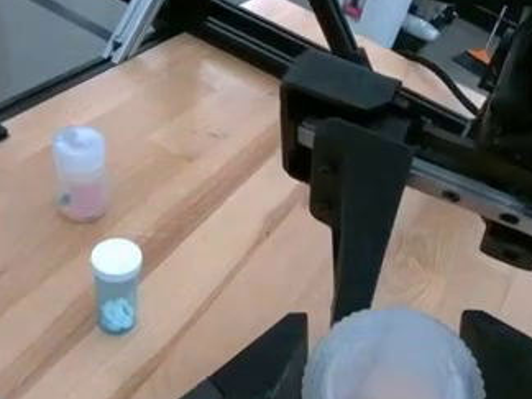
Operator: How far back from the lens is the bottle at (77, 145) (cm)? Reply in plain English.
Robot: The bottle at (77, 145) lies at roughly 33.9 cm from the camera.
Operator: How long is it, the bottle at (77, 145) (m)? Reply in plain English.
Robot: Taking its longest dimension, the bottle at (77, 145) measures about 0.066 m.
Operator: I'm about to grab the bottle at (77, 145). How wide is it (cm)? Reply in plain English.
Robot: Width-wise, the bottle at (77, 145) comes in at 2.8 cm.
